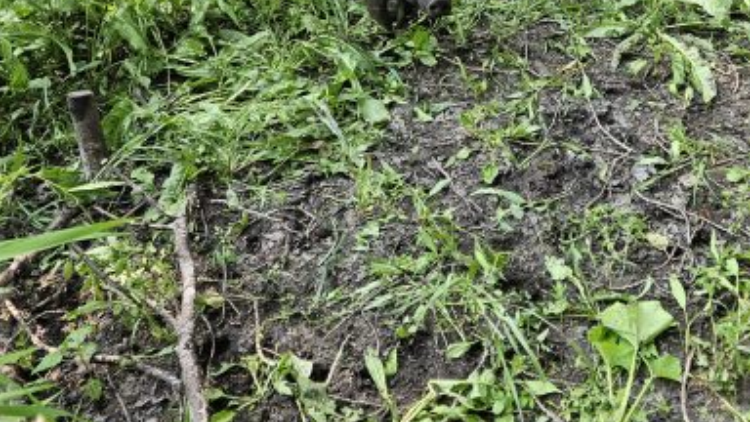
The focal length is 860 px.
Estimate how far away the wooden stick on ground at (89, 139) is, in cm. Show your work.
Endpoints: (74, 91), (94, 177)
Real size: about 28.9 cm
Size in pixels = sqrt((94 - 74)^2 + (177 - 91)^2) = 88 px
Depth = focal length * real size / size in pixels = 860 * 28.9 / 88 = 282.4 cm
